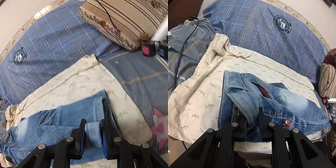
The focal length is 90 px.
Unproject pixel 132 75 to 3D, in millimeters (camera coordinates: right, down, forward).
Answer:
(145, -31, 248)

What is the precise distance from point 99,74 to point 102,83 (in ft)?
0.162

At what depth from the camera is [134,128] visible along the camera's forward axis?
148mm

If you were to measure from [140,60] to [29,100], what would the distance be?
0.686 m

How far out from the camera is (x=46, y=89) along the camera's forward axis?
0.496 metres

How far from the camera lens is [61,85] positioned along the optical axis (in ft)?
1.377

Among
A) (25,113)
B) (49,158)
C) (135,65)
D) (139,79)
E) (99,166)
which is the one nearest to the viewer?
(49,158)

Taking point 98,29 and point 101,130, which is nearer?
point 101,130

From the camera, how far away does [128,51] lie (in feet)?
1.238

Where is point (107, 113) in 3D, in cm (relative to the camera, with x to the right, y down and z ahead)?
(4.9, 6.1, 18.4)

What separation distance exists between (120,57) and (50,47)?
405 millimetres

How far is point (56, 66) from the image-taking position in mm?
542

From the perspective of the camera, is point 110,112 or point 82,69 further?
point 82,69

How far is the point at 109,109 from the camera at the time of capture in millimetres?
191

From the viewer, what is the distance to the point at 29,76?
0.576 metres

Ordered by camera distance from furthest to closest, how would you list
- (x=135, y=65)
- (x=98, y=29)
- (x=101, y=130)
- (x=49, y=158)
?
1. (x=98, y=29)
2. (x=135, y=65)
3. (x=101, y=130)
4. (x=49, y=158)

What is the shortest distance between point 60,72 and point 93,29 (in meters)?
0.320

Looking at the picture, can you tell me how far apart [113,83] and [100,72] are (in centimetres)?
8.5

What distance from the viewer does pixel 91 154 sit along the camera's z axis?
0.139 metres

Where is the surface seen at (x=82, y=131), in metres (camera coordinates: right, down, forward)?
(-0.002, 0.048, 0.086)

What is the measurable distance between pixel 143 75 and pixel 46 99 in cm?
40.8

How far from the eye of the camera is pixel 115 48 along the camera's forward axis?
472 mm

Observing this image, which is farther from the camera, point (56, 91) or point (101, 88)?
point (56, 91)
